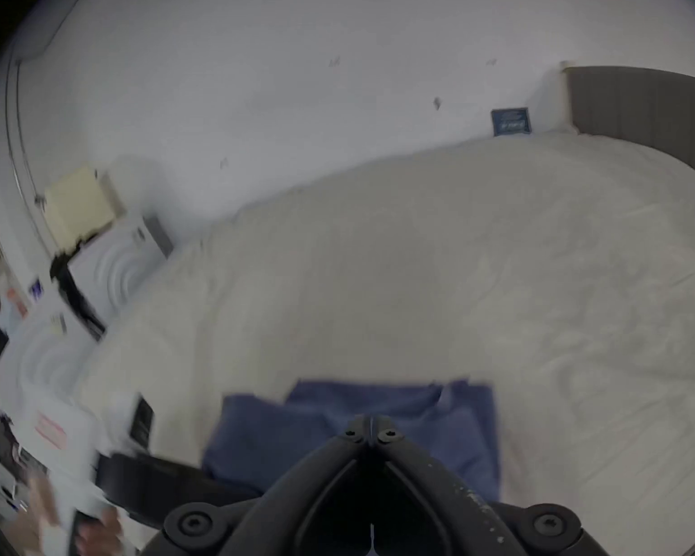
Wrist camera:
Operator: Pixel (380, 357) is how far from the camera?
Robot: Pixel (380, 357) sits about 21.5 cm away.
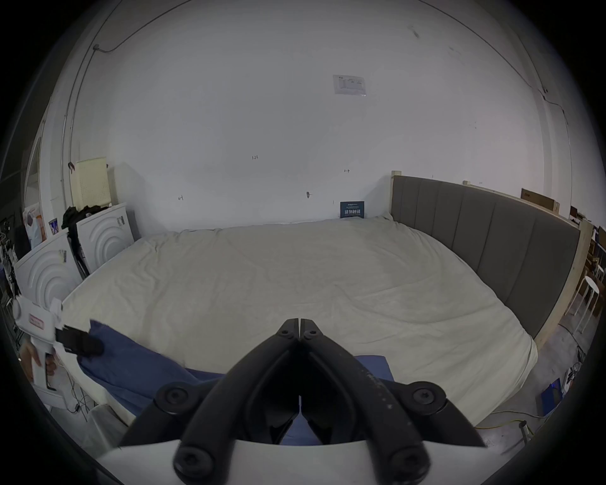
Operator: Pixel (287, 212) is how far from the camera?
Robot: Pixel (287, 212) sits about 122.5 cm away.
